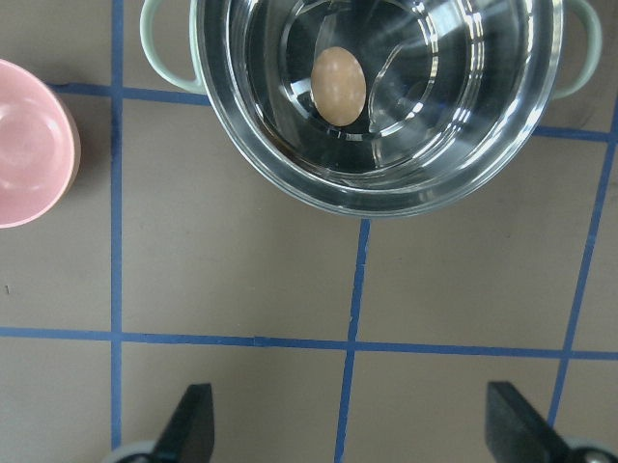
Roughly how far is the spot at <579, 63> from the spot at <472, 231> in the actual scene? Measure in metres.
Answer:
0.190 meters
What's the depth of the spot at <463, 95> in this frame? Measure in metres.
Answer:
0.370 meters
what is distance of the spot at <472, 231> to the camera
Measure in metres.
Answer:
0.457 meters
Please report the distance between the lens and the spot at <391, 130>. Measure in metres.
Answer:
0.395 meters
